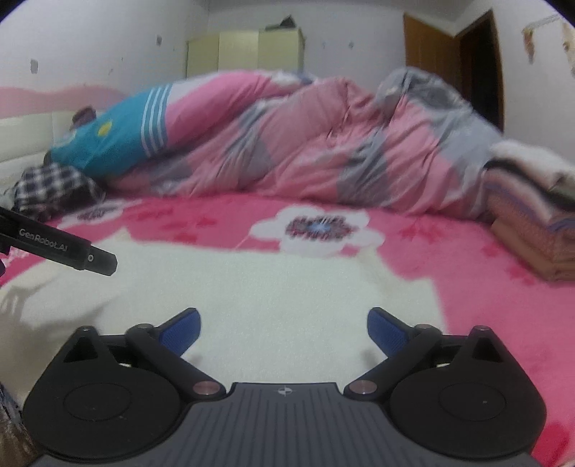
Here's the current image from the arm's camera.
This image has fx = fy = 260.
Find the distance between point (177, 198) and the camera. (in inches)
26 in
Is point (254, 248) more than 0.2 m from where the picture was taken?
yes
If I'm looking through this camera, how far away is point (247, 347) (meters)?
0.16 m
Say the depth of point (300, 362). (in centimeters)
15 cm
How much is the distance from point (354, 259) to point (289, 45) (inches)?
90 in
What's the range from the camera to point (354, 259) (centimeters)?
28 cm
